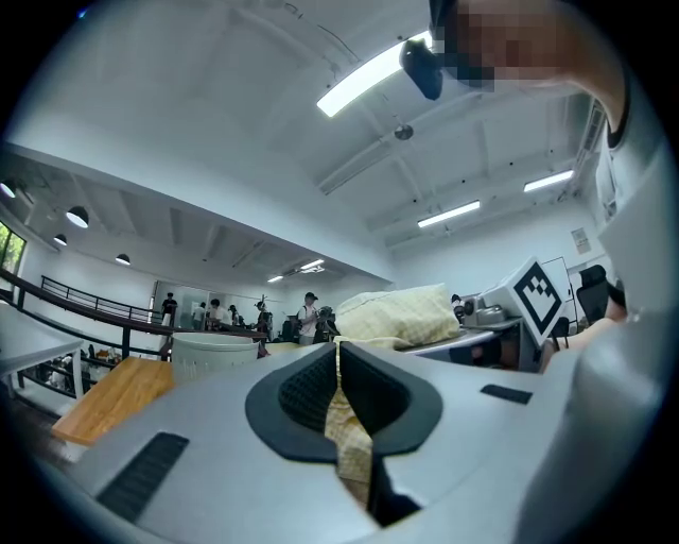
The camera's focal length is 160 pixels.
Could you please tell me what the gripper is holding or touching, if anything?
A strap of pale yellowish fabric

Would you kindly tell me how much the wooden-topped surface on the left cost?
I'm sorry, but the photo can't show what it cost.

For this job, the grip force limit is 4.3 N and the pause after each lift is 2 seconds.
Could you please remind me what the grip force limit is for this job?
The grip force limit is 4.3 N.

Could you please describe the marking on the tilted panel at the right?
A black and white square, code-like marker

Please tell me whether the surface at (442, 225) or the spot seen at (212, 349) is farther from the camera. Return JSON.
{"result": "surface at (442, 225)"}

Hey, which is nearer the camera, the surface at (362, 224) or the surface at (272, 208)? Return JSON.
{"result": "surface at (272, 208)"}

